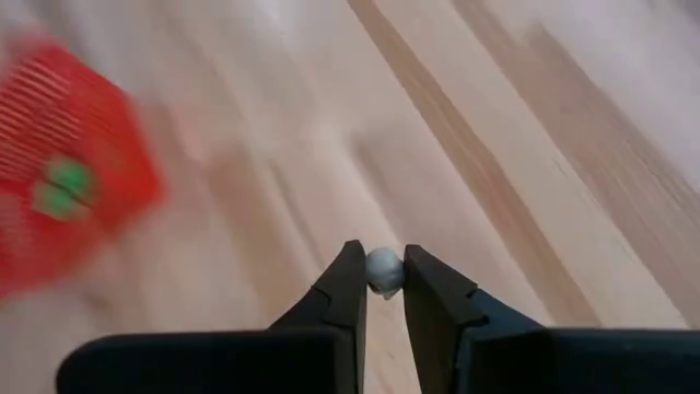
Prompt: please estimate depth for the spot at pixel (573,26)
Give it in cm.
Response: Somewhere near 16.8 centimeters.

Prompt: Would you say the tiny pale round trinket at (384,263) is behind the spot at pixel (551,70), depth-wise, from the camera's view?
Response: No.

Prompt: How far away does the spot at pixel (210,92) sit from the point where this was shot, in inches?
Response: Its depth is about 9.1 inches.

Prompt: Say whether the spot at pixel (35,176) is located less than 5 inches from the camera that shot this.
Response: No.

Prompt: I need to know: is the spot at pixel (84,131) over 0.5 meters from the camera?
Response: No.

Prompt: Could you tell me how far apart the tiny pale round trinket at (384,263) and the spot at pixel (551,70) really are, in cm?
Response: Roughly 13.7 centimeters.

